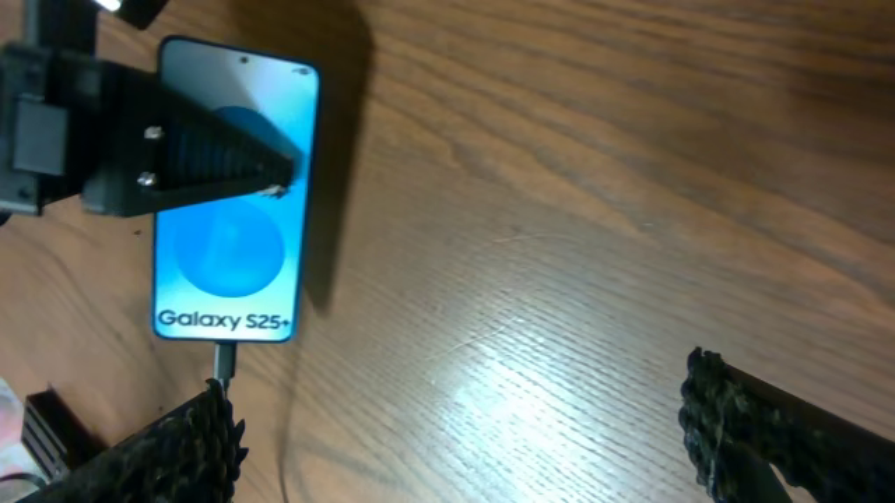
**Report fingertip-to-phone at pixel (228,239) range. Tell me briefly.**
Roughly 18.4cm.

